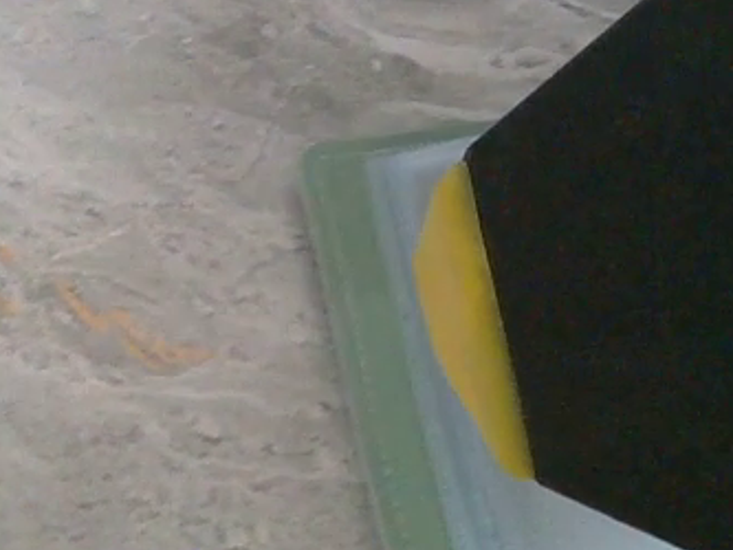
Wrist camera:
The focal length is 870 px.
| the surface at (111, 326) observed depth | 0.163 metres |
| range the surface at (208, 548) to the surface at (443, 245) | 0.088 metres |
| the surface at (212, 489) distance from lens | 0.161 metres |
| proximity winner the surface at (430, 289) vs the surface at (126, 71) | the surface at (430, 289) |
